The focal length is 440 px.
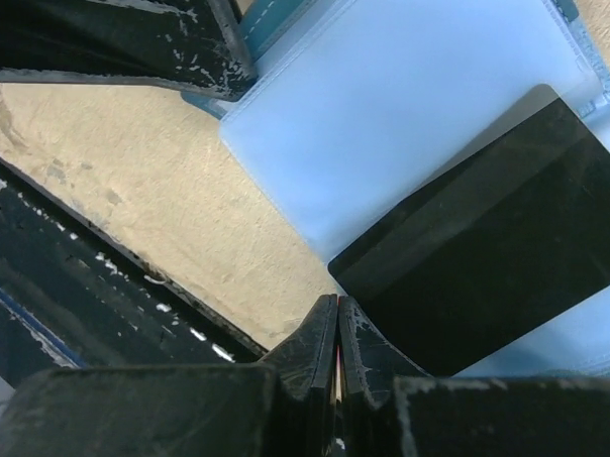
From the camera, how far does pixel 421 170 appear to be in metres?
0.125

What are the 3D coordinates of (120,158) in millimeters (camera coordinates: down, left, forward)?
(-30, 79, 197)

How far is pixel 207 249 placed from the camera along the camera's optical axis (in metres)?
0.186

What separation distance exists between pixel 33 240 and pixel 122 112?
0.089m

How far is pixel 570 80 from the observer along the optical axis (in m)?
0.104

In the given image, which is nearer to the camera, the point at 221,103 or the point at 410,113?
the point at 410,113

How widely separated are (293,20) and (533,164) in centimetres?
7.6

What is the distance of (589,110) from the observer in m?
0.105

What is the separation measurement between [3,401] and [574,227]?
30.5 cm

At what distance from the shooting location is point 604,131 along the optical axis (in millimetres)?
105

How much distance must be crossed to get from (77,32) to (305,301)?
0.110 metres

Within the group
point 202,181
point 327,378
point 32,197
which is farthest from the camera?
point 32,197

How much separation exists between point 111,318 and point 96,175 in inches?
2.65

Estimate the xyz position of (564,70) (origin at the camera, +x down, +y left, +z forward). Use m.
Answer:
(-0.040, -0.064, 0.103)

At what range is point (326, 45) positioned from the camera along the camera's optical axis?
12.1 centimetres

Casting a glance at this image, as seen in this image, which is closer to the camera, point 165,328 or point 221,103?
point 221,103

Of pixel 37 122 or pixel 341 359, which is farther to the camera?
pixel 37 122

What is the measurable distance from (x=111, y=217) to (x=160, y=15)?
123 mm

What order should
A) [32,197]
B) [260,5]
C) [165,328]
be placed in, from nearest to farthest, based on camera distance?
[260,5] < [165,328] < [32,197]

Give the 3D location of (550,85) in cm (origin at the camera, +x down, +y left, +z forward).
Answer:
(-3.6, -6.2, 10.5)

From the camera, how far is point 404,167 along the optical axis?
0.415 ft

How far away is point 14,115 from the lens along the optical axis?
0.727 feet

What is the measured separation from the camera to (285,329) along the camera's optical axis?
0.176 meters
